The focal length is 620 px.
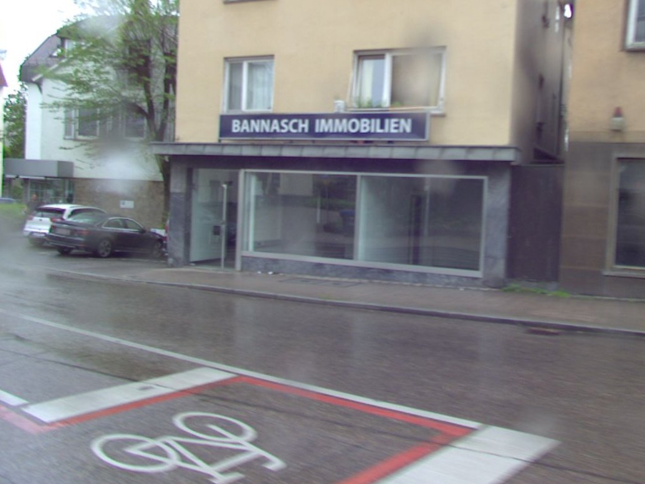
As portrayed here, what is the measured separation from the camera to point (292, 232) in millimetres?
20073

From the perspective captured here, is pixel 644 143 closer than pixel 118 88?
Yes

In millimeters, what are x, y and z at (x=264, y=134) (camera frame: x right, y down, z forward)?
(-1334, -2433, 14420)

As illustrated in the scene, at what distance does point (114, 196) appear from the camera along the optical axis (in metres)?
27.3

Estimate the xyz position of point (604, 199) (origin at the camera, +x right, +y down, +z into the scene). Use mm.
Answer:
(5397, -789, 11575)

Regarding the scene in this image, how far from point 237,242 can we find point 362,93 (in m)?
4.67

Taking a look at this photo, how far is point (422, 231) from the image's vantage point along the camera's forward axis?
1788 cm

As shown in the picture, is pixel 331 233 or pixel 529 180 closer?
pixel 529 180

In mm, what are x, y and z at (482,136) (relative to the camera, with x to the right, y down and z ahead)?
(3281, -2096, 12562)

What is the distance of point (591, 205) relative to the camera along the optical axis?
1165 cm

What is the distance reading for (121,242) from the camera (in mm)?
21517

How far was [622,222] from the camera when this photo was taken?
11.5 meters

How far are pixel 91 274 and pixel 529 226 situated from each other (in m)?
10.5

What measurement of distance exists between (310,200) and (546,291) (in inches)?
362

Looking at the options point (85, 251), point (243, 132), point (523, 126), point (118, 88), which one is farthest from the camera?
point (118, 88)

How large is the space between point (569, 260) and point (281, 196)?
767 centimetres

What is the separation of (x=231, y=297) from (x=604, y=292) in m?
7.06

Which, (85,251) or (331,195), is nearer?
(85,251)

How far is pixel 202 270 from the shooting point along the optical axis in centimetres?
1617

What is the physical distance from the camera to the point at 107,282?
14.3m

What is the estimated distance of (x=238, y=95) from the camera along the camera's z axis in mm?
15507

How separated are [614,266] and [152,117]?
60.5 feet

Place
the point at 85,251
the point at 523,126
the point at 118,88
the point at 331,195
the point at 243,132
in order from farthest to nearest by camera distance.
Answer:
1. the point at 118,88
2. the point at 331,195
3. the point at 85,251
4. the point at 243,132
5. the point at 523,126
